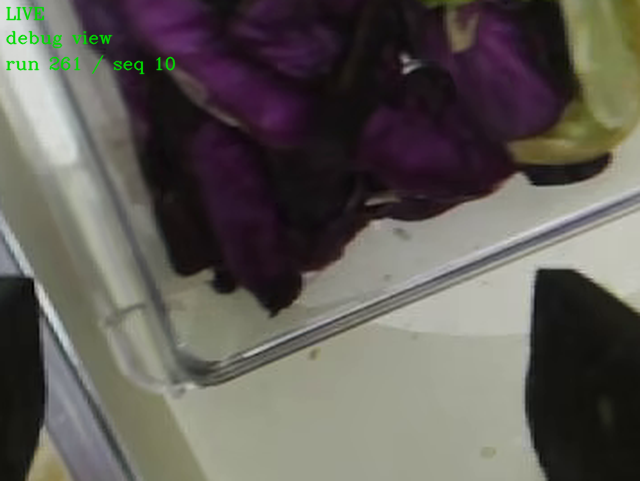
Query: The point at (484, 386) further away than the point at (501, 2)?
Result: yes
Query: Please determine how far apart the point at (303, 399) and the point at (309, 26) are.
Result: 0.104 m
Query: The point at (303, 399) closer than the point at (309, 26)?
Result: no
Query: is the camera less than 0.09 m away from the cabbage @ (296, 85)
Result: no
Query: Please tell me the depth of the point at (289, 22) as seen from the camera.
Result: 0.185 m
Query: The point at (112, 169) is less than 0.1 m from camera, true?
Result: no
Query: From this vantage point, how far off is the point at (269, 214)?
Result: 0.202 m
